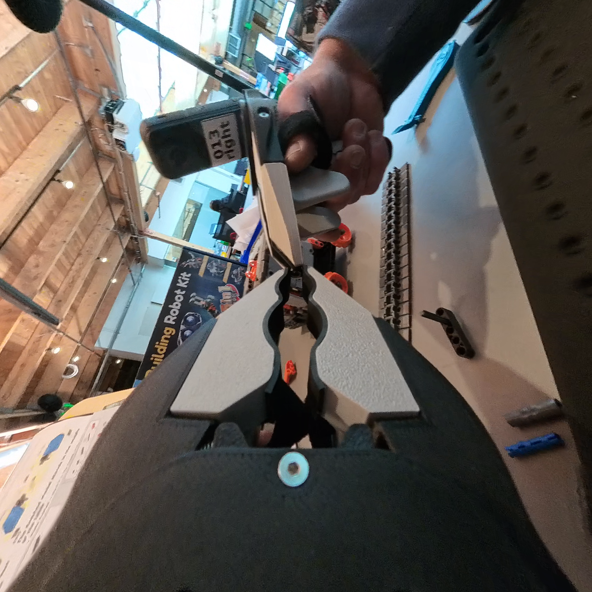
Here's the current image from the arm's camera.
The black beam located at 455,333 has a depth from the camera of 17 cm.
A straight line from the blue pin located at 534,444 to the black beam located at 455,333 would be 7 cm long.
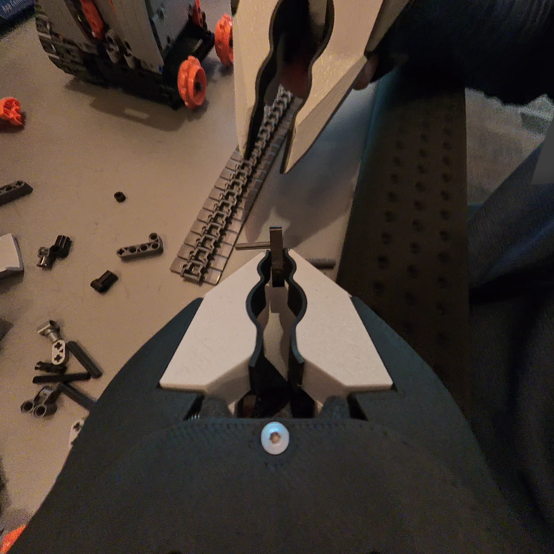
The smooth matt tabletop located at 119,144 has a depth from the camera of 22 cm.
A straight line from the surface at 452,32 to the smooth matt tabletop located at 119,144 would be 34 cm long.
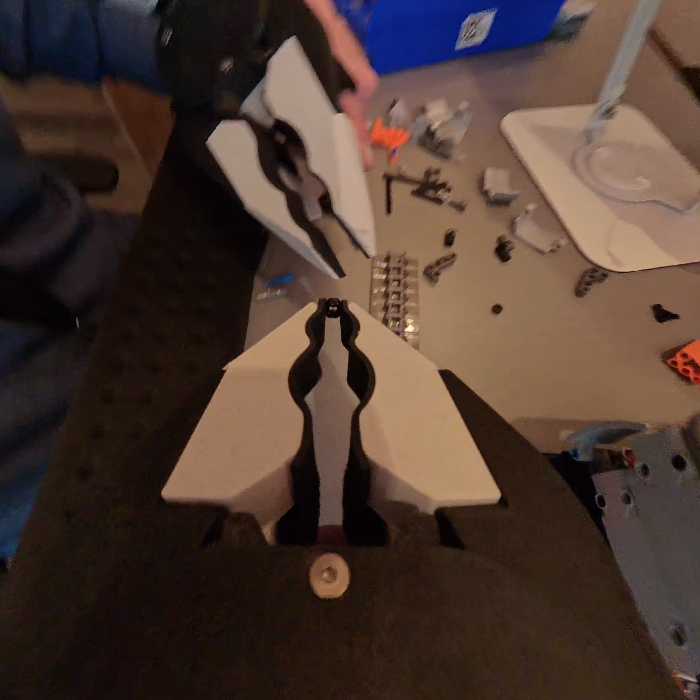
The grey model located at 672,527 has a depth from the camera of 14 cm.
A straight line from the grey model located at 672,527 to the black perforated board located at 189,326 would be 26 cm long.
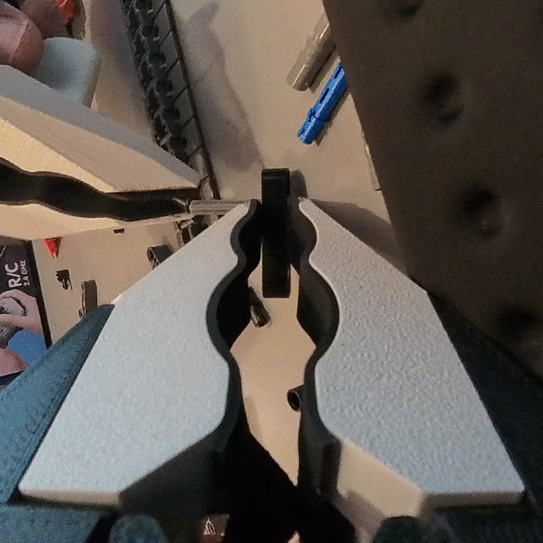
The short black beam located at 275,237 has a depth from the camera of 15 cm.
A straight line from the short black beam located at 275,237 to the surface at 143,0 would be 13 cm long.
